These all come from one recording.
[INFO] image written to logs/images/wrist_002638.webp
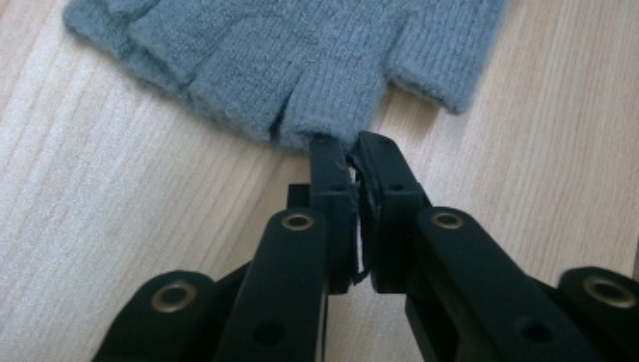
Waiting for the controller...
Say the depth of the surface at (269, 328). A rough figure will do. Roughly 5 centimeters from the viewpoint.
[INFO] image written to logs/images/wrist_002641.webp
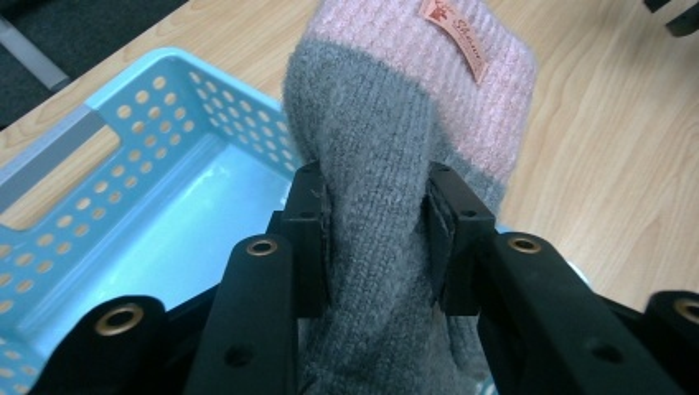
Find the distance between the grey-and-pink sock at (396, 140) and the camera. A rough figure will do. About 9 centimeters from the camera.
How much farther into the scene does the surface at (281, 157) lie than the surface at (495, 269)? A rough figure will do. It's 19 centimeters deeper.
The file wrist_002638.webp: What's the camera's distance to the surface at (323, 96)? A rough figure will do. It's 10 centimeters away.
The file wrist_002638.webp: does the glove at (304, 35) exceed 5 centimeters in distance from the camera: yep
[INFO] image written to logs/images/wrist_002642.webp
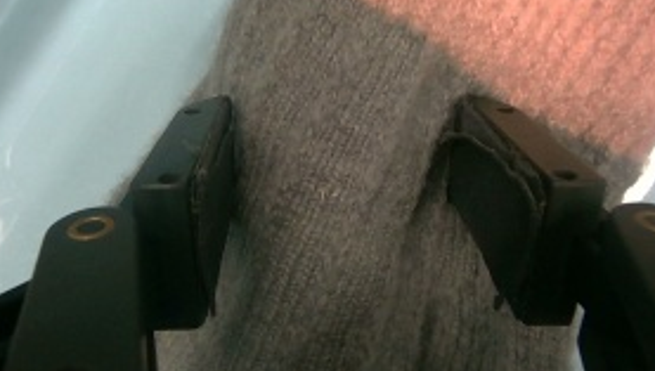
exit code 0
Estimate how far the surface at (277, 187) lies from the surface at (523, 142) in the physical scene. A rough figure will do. Best guess: 4 centimeters.
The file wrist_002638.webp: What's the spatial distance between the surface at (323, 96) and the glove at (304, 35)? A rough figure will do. That's roughly 2 centimeters.
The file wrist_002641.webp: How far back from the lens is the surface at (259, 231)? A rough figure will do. About 27 centimeters.
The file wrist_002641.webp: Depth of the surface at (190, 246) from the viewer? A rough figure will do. I'd say 26 centimeters.
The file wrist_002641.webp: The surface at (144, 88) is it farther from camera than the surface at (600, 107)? nope
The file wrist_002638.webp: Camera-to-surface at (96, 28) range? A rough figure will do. Roughly 11 centimeters from the viewpoint.
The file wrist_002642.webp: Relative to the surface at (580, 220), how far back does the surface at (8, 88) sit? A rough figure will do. About 6 centimeters.
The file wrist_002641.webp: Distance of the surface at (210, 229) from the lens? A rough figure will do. Estimated at 27 centimeters.
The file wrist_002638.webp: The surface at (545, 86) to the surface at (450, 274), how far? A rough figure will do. Around 11 centimeters, point to point.
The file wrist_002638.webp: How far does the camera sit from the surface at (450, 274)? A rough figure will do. Estimated at 6 centimeters.
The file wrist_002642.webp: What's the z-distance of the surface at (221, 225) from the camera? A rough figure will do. It's 9 centimeters away.
